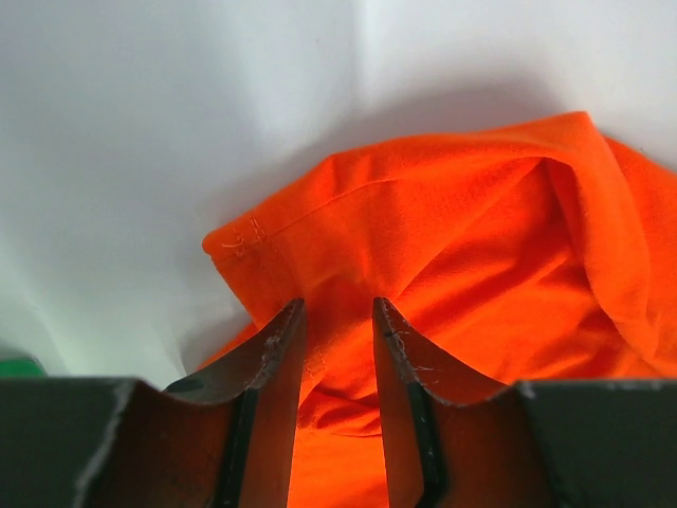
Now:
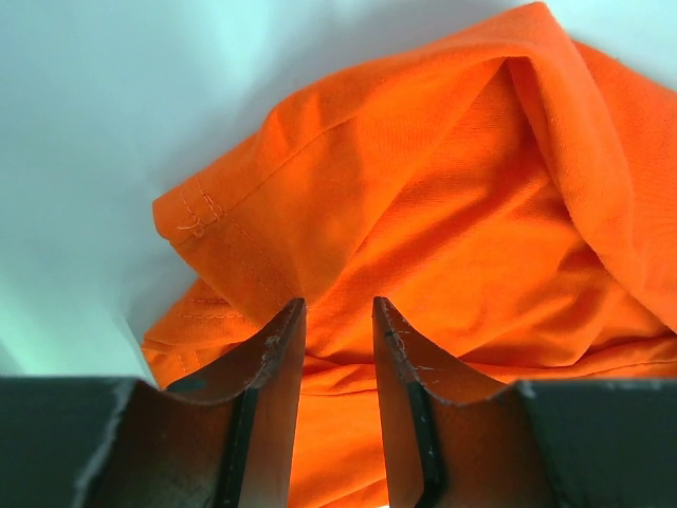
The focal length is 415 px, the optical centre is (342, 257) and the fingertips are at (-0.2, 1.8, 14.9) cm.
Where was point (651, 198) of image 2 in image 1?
[666, 275]
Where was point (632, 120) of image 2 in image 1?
[653, 205]
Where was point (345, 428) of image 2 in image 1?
[369, 464]
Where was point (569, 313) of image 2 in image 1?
[586, 368]
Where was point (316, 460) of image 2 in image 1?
[342, 493]
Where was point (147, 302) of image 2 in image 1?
[202, 341]
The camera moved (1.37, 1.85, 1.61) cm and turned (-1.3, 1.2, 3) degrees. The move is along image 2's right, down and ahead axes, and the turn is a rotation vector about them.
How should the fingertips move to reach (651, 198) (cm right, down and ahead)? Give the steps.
Match in image 1: (666, 275)
Lens distortion: small
Corrected for the turn = (666, 275) rotated by (1.3, -1.2, -3) degrees = (652, 249)
Shift in y = 249 - 198 = 51 px
Pixels from centre = 249 - 257 = -8 px
Depth = (focal length * move down - pixels from centre * move ahead) / shift = (415 * 1.85 - (-8) * 1.61) / 51 = (767.75 - (-12.88)) / 51 = 780.63 / 51 = 15.3 cm
Right of the camera ≈ 11.6 cm
Down from the camera ≈ -2.2 cm
Offset = (right, down, depth) - fingertips = (11.6, -2.2, 15.3) - (-0.2, 1.8, 14.9) = (11.8, -4.0, 0.4) cm
Would the fingertips close on that exact spot? no
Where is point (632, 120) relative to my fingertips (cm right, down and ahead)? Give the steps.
Match in image 1: (653, 205)
Lens distortion: small
Corrected for the turn = (653, 205) rotated by (1.3, -1.2, -3) degrees = (637, 180)
Shift in y = 180 - 120 = 60 px
Pixels from centre = 180 - 257 = -77 px
Depth = (focal length * move down - pixels from centre * move ahead) / shift = (415 * 1.85 - (-77) * 1.61) / 60 = (767.75 - (-123.97)) / 60 = 891.72 / 60 = 14.9 cm
Right of the camera ≈ 10.6 cm
Down from the camera ≈ -5.0 cm
Offset = (right, down, depth) - fingertips = (10.6, -5.0, 14.9) - (-0.2, 1.8, 14.9) = (10.8, -6.8, 0.0) cm
Would the fingertips close on that exact spot? no
